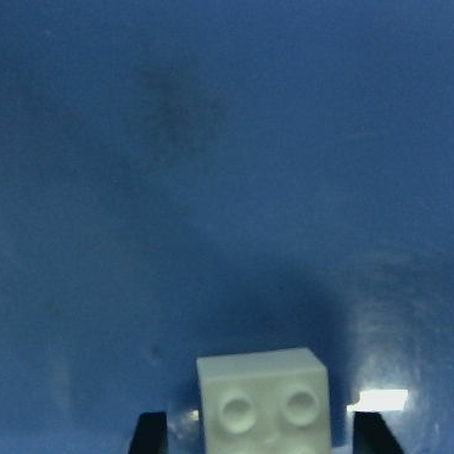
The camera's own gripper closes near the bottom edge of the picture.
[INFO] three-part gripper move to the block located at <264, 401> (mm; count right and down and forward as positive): (-1, -16, -13)
